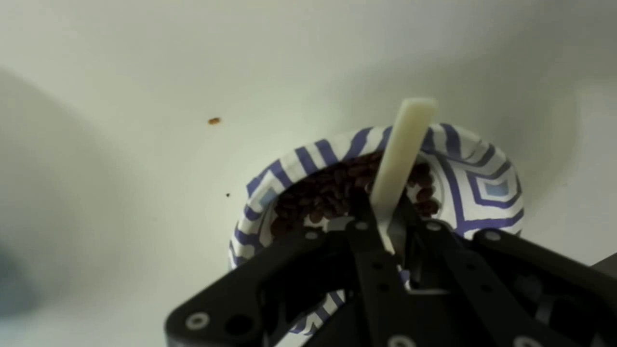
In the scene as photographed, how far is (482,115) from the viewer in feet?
0.560

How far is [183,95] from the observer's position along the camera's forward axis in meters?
0.147

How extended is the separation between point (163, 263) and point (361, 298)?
0.526 feet

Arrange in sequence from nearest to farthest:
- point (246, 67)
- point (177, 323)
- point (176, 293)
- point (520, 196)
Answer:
point (177, 323), point (246, 67), point (520, 196), point (176, 293)

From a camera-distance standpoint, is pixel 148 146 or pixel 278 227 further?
pixel 278 227

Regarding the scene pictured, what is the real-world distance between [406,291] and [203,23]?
0.373 feet

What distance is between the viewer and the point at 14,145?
0.493 feet

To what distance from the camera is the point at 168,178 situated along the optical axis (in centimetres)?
17.1

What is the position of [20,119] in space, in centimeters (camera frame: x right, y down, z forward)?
(-11.8, -2.2, 14.4)

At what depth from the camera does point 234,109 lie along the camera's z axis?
15.4cm

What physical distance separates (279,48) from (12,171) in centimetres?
13.1

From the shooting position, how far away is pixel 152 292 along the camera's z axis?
22.4 cm

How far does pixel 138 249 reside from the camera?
19.9 centimetres

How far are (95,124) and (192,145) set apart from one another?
39mm

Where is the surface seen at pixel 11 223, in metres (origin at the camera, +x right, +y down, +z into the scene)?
(-0.149, 0.024, 0.176)

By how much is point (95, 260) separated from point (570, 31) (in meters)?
0.260

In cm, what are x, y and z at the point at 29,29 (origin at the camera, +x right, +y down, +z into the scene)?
(-9.9, -5.1, 12.4)

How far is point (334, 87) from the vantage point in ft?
0.502

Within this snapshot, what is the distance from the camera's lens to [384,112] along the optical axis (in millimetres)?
164

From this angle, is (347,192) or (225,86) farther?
(347,192)

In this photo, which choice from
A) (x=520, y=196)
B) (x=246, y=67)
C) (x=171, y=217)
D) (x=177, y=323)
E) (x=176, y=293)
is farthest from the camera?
(x=176, y=293)

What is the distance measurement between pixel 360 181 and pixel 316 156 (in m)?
0.050

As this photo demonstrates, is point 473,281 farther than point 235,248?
No
